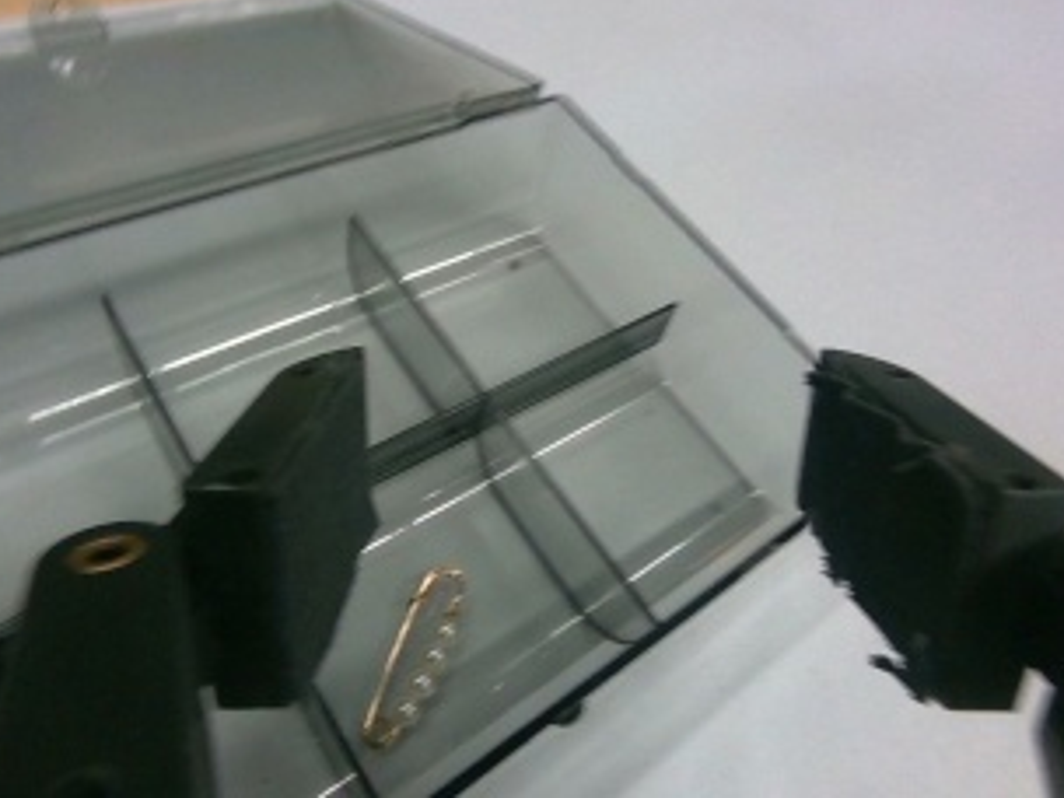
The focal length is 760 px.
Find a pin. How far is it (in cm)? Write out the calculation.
Pixel: (414, 652)
Edges: (381, 748), (452, 569)
Size in pixels = √((452 − 381)² + (748 − 569)²) = 193 px
Real size ≈ 3.8 cm
Distance from the camera = focal length × real size / size in pixels = 760 × 3.8 / 193 = 15.0 cm
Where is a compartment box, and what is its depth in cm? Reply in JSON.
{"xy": [617, 393], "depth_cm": 20.6}
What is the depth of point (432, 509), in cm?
17.6
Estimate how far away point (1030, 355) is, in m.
0.253
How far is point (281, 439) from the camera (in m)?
0.078
